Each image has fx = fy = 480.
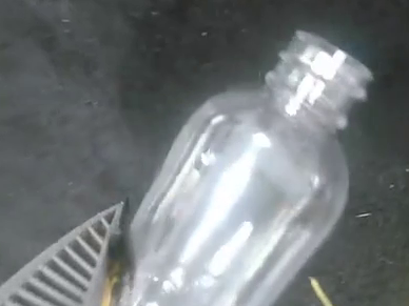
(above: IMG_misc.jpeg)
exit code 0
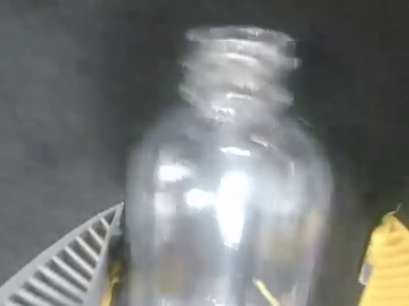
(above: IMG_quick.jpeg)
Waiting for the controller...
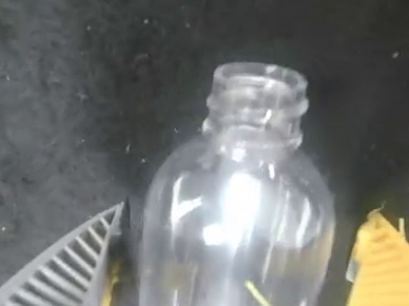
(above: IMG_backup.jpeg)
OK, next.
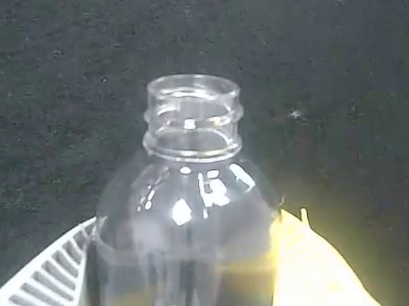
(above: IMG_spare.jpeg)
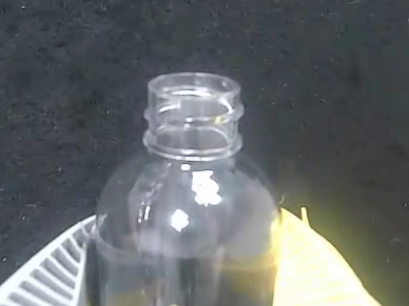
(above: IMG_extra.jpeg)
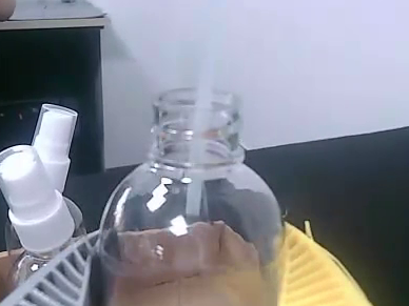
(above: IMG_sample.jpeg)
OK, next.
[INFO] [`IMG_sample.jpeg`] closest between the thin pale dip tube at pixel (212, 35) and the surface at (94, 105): The thin pale dip tube at pixel (212, 35).
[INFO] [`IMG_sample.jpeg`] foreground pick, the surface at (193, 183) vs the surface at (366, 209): The surface at (193, 183).
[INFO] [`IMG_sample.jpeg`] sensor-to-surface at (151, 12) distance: 1661 millimetres.
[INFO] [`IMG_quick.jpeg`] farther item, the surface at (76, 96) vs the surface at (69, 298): The surface at (76, 96).
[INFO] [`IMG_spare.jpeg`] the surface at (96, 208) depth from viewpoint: 211 millimetres.
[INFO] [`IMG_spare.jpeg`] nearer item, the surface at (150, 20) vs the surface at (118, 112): The surface at (118, 112).
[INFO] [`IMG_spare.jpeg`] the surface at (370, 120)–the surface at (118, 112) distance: 159 millimetres.
